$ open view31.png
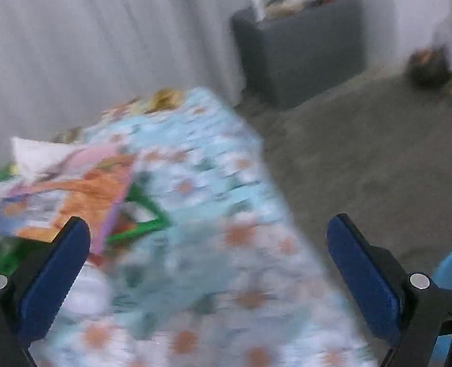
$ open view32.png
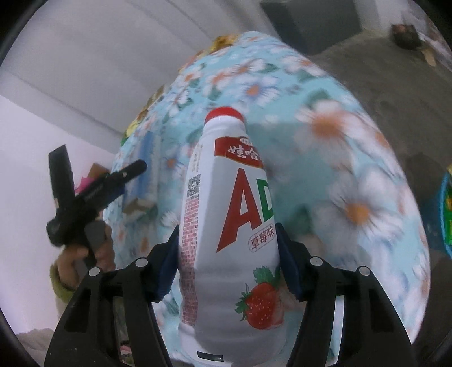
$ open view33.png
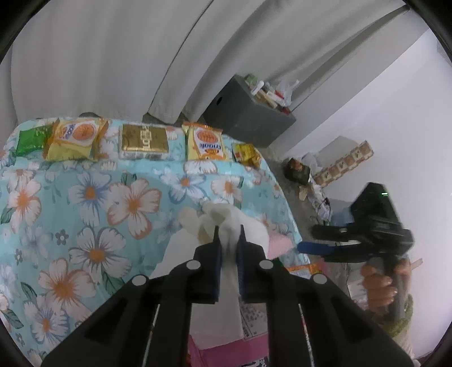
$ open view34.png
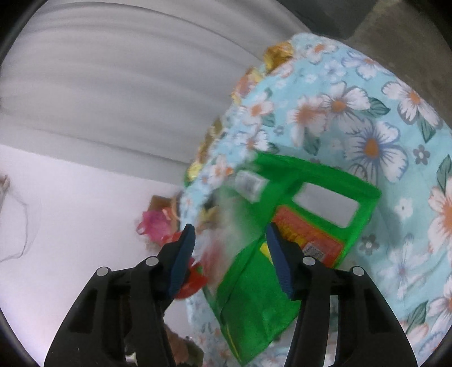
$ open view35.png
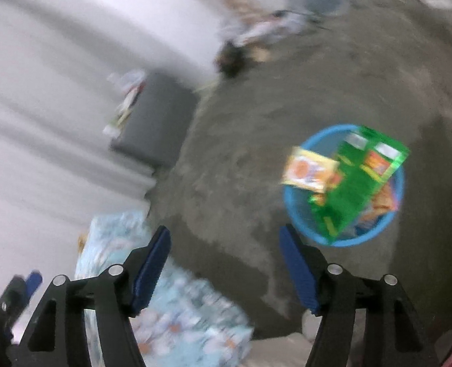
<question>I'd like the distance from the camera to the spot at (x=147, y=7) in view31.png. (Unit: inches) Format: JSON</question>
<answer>{"answer_in": 36.1}</answer>
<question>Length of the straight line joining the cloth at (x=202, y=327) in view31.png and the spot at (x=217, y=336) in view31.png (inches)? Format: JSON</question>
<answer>{"answer_in": 0.6}</answer>
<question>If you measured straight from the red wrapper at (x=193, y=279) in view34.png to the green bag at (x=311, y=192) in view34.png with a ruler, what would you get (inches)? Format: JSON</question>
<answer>{"answer_in": 5.9}</answer>
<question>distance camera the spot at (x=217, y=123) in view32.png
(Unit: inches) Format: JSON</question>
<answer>{"answer_in": 4.9}</answer>
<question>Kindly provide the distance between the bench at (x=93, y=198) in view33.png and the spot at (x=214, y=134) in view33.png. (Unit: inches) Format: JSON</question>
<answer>{"answer_in": 9.8}</answer>
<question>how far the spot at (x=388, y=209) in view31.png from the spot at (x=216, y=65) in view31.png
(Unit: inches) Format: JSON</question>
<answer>{"answer_in": 34.5}</answer>
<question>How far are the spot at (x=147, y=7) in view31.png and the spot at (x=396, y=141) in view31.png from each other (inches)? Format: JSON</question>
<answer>{"answer_in": 40.5}</answer>
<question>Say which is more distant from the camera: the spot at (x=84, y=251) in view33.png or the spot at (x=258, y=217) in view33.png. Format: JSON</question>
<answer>{"answer": "spot at (x=258, y=217) in view33.png"}</answer>
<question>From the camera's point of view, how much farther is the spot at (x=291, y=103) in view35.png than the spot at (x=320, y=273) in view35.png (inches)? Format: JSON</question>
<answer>{"answer_in": 26.1}</answer>
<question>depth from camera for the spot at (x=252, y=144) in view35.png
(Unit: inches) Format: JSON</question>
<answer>{"answer_in": 32.5}</answer>
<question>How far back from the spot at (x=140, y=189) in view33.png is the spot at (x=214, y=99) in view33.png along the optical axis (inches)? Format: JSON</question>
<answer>{"answer_in": 34.1}</answer>
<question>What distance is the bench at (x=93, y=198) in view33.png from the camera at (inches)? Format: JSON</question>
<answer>{"answer_in": 6.3}</answer>
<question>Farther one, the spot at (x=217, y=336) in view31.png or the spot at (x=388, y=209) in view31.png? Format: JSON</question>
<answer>{"answer": "spot at (x=388, y=209) in view31.png"}</answer>
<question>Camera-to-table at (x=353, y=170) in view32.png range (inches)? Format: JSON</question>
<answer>{"answer_in": 3.7}</answer>
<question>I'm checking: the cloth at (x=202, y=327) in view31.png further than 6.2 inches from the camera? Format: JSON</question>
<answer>{"answer": true}</answer>
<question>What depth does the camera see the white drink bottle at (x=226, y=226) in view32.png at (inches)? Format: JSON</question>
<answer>{"answer_in": 3.4}</answer>
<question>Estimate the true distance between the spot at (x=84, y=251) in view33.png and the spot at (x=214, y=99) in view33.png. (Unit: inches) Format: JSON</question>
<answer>{"answer_in": 45.7}</answer>
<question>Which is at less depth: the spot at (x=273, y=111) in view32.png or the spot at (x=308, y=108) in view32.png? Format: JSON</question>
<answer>{"answer": "spot at (x=308, y=108) in view32.png"}</answer>
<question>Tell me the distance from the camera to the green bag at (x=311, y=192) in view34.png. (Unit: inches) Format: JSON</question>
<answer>{"answer_in": 5.0}</answer>
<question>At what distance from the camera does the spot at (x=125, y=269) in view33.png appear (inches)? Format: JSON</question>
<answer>{"answer_in": 5.8}</answer>
